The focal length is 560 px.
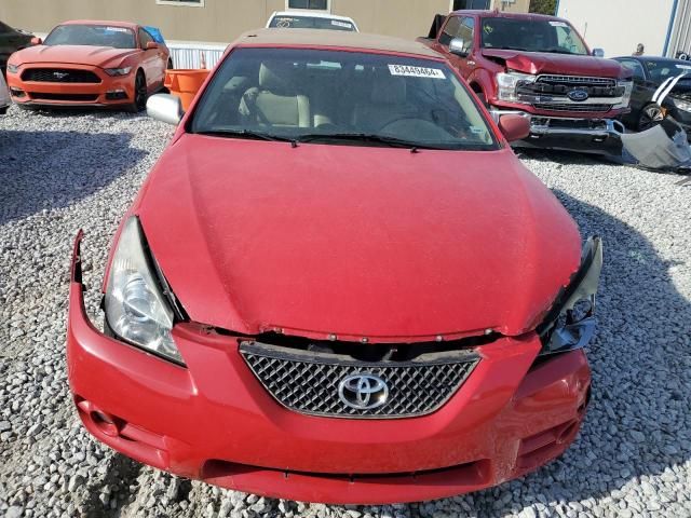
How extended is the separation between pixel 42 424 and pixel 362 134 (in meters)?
2.01

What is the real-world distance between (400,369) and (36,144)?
6886 mm

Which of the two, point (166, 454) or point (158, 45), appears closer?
point (166, 454)

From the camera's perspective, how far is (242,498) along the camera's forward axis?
6.87ft

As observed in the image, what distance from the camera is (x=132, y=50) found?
945 centimetres

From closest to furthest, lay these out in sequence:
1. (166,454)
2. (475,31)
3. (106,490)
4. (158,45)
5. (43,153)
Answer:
(166,454) < (106,490) < (43,153) < (475,31) < (158,45)

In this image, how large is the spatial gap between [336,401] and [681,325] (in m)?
2.98

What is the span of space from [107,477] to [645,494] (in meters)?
2.13

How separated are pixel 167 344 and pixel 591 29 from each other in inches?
1058

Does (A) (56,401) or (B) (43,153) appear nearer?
(A) (56,401)

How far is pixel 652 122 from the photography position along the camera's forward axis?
30.1 feet

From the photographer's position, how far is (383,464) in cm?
169

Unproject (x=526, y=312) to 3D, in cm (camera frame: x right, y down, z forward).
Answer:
(60, 18, 187)

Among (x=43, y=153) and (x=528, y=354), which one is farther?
(x=43, y=153)

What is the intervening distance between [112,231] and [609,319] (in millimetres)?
3688

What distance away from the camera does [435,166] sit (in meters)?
2.71

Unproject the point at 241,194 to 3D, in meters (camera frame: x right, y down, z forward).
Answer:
(-0.42, -0.26, 2.29)

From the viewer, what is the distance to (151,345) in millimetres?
1777

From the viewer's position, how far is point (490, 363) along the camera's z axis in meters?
1.74

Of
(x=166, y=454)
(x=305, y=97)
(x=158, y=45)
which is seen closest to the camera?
(x=166, y=454)

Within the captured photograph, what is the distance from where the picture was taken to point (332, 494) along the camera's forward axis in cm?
172

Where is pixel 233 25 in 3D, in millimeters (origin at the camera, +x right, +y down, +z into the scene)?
(-3568, -7463, 17953)

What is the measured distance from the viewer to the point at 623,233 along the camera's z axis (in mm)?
5227
